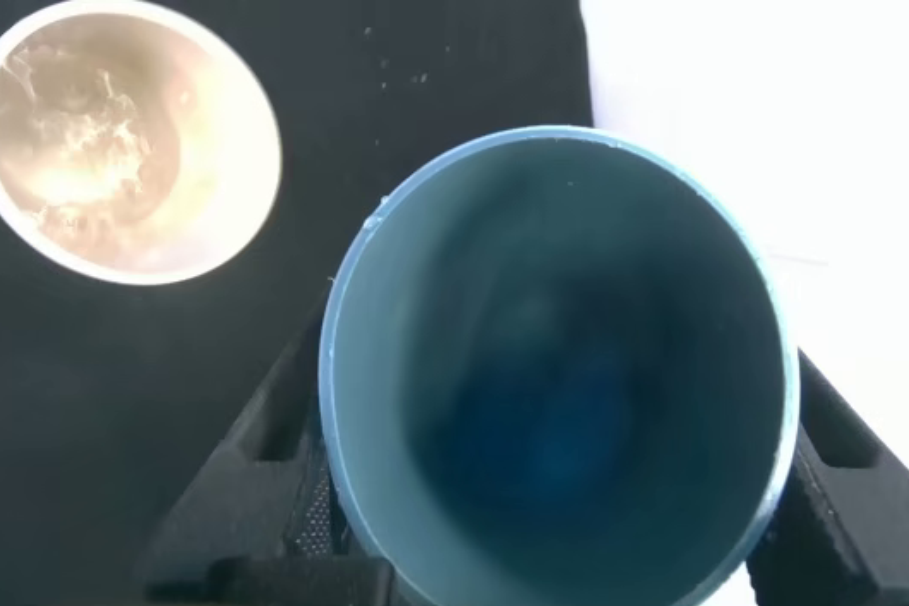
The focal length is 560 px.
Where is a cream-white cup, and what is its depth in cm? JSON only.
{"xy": [119, 139], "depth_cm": 23.2}
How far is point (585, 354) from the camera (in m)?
0.129
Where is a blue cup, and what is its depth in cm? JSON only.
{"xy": [561, 380], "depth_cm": 13.0}
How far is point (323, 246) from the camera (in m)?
0.329
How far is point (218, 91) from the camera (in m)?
0.179
